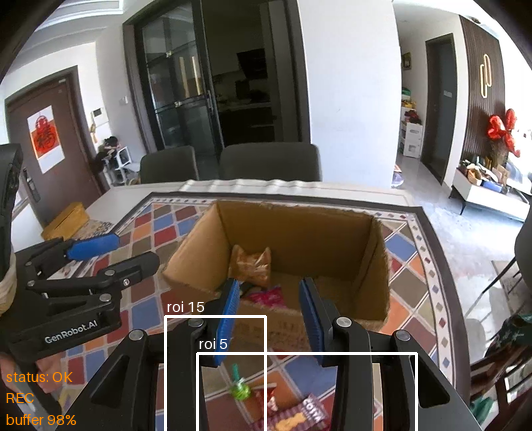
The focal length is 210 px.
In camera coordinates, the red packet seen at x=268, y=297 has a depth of 0.31m.
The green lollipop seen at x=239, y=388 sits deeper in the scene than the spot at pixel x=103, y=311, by 0.13m.
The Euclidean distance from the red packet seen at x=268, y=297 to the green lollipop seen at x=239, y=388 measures 0.15m.
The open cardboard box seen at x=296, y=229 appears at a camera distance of 0.28m.
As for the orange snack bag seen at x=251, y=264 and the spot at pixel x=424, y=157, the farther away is the spot at pixel x=424, y=157.
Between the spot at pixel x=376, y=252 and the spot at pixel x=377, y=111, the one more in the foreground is the spot at pixel x=376, y=252.
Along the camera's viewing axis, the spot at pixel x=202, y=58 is 1.08m out.
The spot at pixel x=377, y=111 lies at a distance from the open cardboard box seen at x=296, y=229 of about 1.18m.
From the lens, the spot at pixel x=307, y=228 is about 0.28m away.
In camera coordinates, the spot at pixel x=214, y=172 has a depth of 1.77m.
